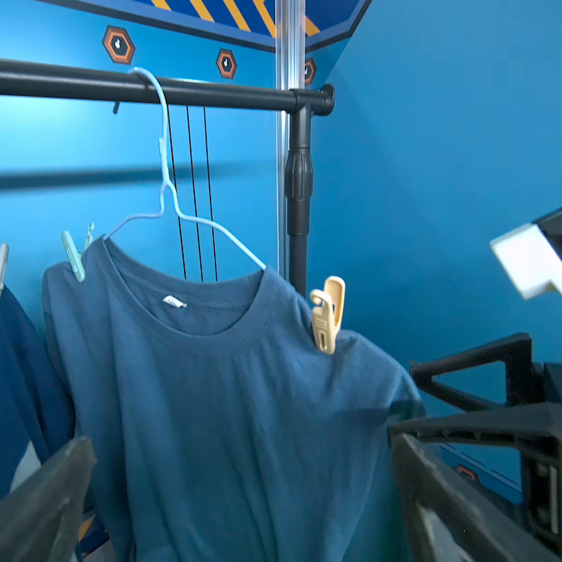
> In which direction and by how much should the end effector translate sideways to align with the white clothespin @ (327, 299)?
Right by 53 mm
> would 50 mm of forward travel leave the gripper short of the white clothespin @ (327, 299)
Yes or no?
Yes
